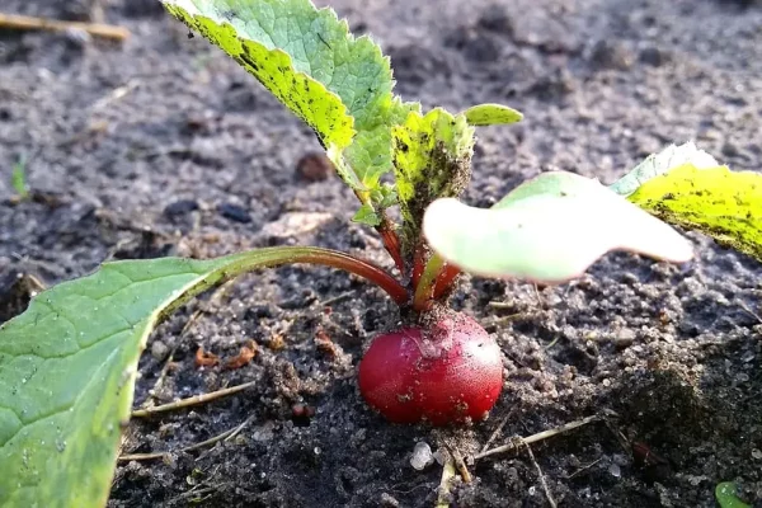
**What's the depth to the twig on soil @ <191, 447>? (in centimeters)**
~22.5 cm

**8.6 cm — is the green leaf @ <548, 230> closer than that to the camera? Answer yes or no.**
no

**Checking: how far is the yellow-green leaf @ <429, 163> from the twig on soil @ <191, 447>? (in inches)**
~2.7 in

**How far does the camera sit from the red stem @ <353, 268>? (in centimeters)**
~22.0 cm

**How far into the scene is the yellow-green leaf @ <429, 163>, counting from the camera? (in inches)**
~8.1 in

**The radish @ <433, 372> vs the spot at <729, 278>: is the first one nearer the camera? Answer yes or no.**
yes

